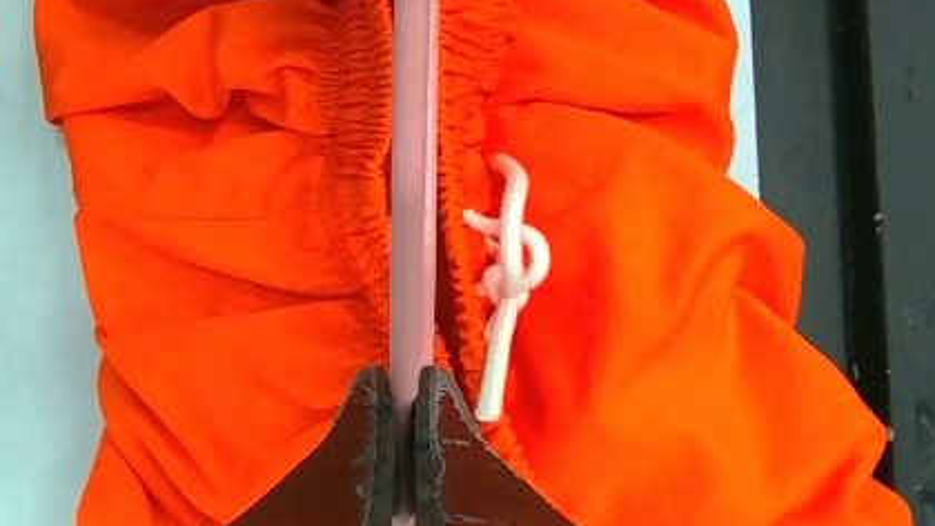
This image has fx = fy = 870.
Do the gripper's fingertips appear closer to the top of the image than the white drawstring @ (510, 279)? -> No.
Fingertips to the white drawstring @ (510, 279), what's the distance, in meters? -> Roughly 0.129 meters.
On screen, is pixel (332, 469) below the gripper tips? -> Yes.
